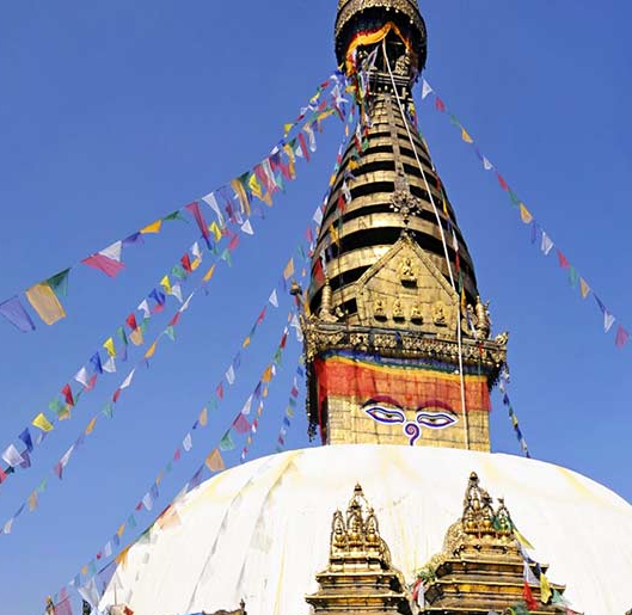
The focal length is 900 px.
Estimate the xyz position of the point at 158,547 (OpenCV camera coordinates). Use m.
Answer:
(-4.33, 6.63, 24.83)

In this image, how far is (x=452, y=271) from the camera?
34.3 m

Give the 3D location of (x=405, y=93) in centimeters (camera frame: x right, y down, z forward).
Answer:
(401, -944, 4036)

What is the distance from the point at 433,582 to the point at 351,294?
14476 millimetres

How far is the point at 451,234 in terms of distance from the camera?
1431 inches

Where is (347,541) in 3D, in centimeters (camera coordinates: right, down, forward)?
(68, 512, 1942)

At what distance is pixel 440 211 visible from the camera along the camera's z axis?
3617 centimetres

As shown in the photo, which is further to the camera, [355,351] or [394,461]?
[355,351]

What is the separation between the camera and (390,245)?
34.3 metres

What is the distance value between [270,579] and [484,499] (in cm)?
540

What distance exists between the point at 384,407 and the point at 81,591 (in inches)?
490

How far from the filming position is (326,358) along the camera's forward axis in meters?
30.5

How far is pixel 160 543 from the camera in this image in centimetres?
2486

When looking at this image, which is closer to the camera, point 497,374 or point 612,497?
point 612,497

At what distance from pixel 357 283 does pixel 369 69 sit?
12229 millimetres

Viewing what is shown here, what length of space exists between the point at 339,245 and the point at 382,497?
552 inches

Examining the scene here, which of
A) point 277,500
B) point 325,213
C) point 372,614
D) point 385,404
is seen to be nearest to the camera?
point 372,614

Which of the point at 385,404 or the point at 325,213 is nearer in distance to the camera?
the point at 385,404

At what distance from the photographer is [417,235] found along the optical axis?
1369 inches

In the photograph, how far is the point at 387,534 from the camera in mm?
22211

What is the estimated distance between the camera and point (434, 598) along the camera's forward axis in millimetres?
18981

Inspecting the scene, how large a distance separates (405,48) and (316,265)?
11518 millimetres

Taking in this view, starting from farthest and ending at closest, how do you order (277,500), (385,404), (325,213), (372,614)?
(325,213)
(385,404)
(277,500)
(372,614)
